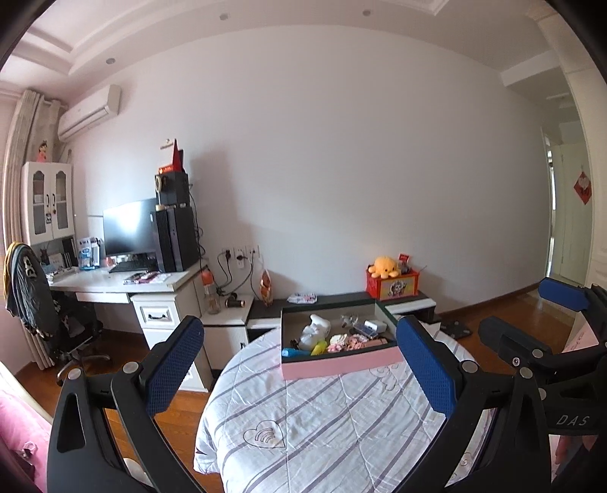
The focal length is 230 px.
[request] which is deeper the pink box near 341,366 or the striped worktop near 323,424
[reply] pink box
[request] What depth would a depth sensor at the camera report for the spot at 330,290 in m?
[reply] 1.61
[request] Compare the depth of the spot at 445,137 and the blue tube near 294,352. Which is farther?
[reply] spot at 445,137
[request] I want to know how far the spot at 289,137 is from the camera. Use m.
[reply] 1.42
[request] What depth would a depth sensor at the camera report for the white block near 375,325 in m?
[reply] 0.53
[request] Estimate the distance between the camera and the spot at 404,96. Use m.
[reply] 1.38
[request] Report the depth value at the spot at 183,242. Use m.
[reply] 1.24
